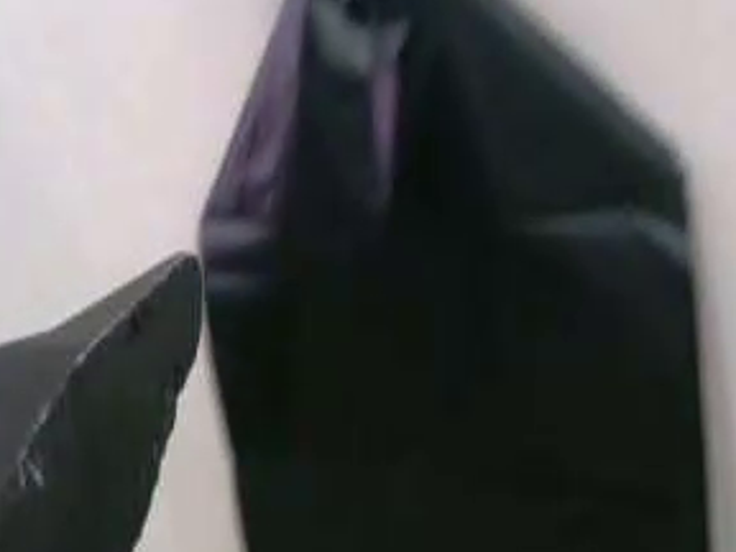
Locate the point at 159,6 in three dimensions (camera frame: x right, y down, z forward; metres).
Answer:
(-0.123, -0.121, 0.512)

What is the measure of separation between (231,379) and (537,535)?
209mm

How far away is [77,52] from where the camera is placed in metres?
0.56

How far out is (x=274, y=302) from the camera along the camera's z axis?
504mm

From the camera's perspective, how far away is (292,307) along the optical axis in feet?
1.63

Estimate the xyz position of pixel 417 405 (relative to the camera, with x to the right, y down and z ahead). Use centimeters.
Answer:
(2.8, 5.4, 46.8)

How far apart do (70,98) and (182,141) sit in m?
0.09

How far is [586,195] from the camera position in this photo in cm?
38.7

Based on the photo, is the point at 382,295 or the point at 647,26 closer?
the point at 647,26

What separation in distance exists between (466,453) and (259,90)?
19.2 cm

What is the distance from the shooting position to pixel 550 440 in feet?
1.40

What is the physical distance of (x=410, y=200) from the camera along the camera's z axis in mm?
433

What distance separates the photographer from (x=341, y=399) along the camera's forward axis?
0.50 meters

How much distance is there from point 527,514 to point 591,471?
45mm

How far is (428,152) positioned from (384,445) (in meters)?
0.14

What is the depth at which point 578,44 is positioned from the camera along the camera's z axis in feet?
1.26

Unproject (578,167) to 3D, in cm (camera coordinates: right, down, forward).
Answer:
(10.0, -3.9, 38.6)

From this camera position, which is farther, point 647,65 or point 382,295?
point 382,295

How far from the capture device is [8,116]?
24.11 inches

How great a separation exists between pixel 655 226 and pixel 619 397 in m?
0.07
